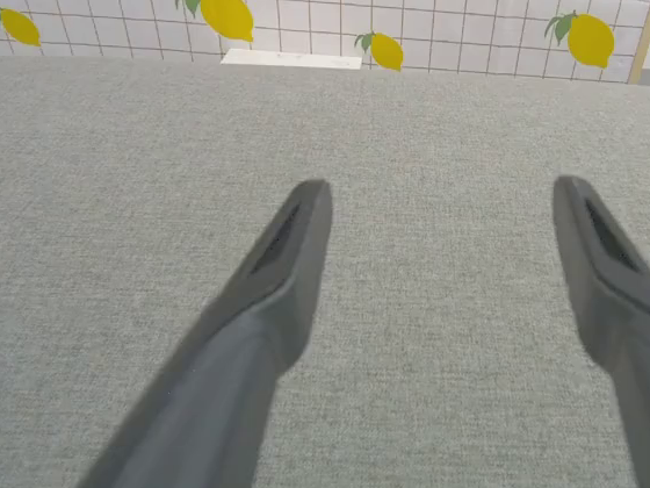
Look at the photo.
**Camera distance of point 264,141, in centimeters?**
32.5

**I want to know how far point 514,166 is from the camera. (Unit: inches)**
11.7

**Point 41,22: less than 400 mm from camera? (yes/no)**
no

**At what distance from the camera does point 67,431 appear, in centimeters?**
20.5

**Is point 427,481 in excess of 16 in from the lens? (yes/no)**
no

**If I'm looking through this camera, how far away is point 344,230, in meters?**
0.264

